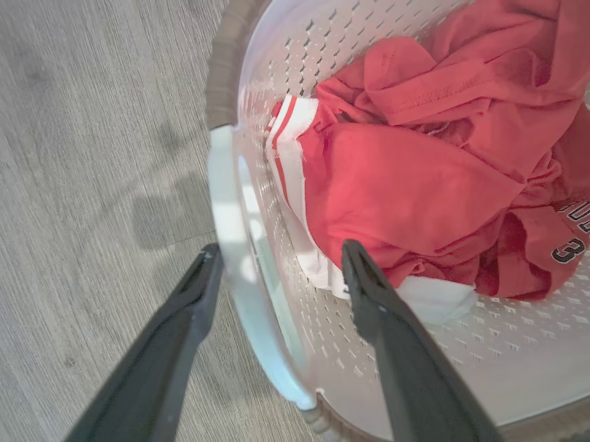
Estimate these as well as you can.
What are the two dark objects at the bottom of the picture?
They are the fingers of a gripper.
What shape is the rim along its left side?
Curved, like an arc
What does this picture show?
Two dark gripper fingers are positioned around the handle of a white perforated basket holding red and white clothing on a grey wood-look surface.
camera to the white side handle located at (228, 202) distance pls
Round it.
It's about 11 centimetres away.
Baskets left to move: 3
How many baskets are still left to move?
There are 3 baskets left to move.
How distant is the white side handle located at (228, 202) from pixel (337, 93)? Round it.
Best guess: 14 centimetres.
